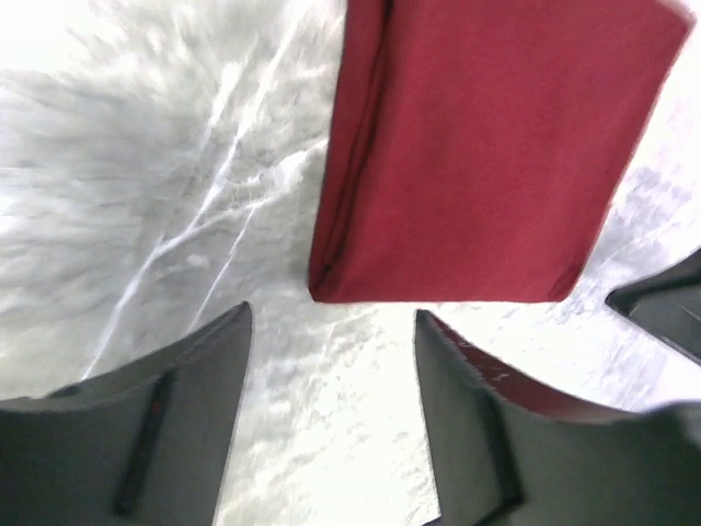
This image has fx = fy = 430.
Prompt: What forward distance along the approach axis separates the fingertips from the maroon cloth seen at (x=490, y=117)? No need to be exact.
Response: 12 centimeters

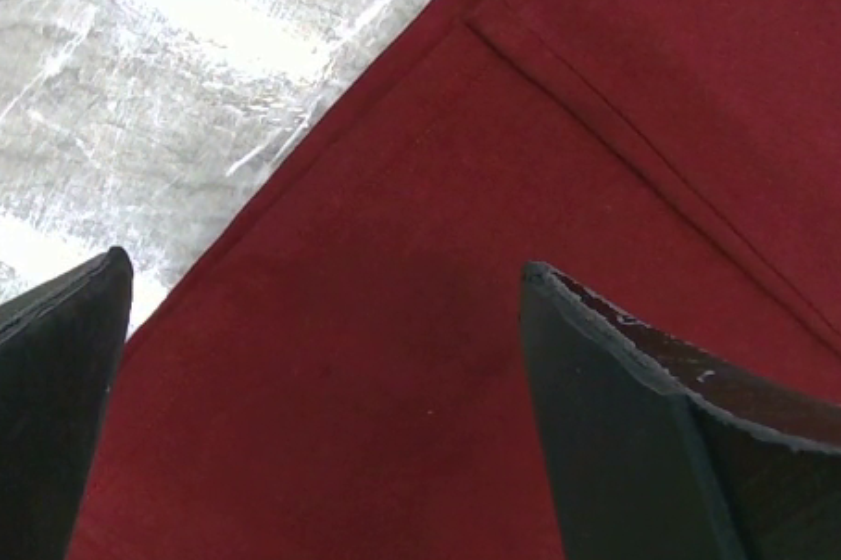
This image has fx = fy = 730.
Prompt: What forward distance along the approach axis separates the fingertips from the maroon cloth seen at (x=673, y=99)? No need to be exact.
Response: 11 centimeters

